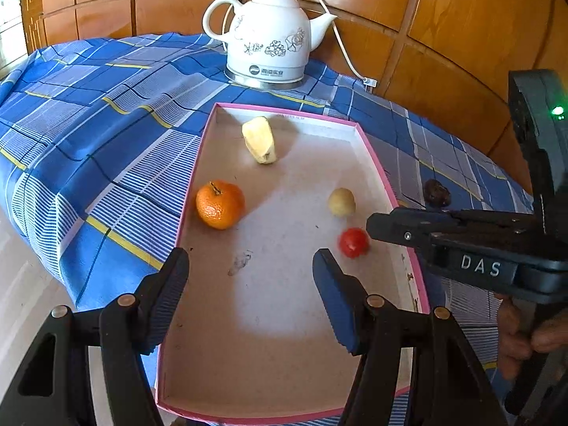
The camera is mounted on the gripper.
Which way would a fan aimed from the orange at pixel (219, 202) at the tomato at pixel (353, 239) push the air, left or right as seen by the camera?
right

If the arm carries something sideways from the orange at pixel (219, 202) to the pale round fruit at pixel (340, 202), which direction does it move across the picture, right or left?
right

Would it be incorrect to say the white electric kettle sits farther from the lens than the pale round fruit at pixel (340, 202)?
no

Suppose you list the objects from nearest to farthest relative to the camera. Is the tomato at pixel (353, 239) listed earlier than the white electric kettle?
yes

